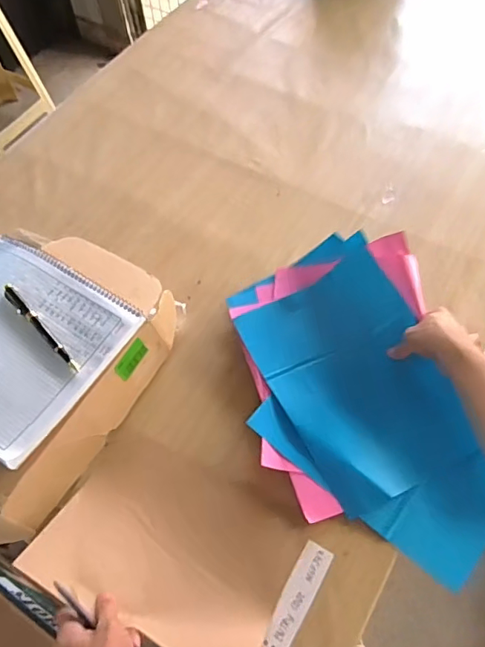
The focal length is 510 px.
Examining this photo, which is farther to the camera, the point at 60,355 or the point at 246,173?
the point at 246,173

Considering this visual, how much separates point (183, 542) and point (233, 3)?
114.3cm

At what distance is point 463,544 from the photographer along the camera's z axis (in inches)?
20.97

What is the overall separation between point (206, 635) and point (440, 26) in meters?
1.261

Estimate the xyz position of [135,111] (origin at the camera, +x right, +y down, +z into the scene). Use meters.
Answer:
(-0.203, -0.401, 0.957)

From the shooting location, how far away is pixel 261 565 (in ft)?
1.795

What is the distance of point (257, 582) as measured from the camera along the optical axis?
0.538 m

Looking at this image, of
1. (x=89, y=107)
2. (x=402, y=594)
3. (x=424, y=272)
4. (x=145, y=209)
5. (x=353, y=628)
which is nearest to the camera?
(x=353, y=628)

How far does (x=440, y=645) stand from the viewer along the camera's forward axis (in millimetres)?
1354

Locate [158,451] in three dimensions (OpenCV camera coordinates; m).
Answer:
(-0.103, 0.156, 0.613)

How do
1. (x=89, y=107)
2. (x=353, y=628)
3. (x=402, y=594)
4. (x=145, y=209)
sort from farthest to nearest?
(x=402, y=594) > (x=89, y=107) > (x=145, y=209) > (x=353, y=628)

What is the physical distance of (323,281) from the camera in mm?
686

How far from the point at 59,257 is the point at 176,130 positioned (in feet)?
1.270

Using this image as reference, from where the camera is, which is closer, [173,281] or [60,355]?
[60,355]

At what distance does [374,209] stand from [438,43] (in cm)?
57.5

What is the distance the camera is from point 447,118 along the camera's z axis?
93.1cm

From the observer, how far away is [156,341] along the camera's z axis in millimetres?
637

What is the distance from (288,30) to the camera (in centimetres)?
111.5

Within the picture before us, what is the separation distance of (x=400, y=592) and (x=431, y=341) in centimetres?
110.6

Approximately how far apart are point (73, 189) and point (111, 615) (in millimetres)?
655

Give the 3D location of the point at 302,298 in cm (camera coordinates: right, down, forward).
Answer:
(8.1, -3.3, 69.0)

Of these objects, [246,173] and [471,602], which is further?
[471,602]

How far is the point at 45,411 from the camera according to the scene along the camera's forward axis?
0.546 metres
